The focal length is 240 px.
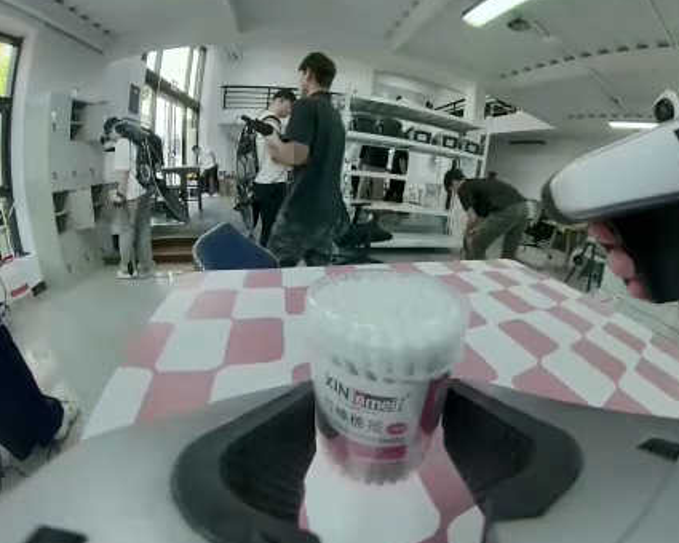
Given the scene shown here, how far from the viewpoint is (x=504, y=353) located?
0.808 ft

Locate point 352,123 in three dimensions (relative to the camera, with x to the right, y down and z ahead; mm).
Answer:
(102, -1661, 2467)

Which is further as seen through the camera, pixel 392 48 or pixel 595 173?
pixel 392 48

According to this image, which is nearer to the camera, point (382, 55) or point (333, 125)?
point (333, 125)

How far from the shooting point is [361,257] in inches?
105.14

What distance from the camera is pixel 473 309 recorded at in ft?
1.139

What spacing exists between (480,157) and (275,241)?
3.071 metres

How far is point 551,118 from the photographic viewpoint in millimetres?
3122

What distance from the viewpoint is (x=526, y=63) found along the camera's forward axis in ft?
6.735

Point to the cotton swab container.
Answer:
(384, 376)

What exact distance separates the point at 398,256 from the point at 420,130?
5.456 feet

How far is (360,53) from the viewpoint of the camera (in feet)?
8.372

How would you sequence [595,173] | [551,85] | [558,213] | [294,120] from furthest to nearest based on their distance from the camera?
[551,85]
[294,120]
[558,213]
[595,173]

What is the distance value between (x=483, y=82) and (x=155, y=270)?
16.573 feet

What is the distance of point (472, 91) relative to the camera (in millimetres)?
2845

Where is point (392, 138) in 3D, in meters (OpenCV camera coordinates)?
(0.575, -1.563, 2.547)

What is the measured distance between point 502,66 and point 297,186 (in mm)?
3781

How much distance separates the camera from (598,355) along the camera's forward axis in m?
0.213
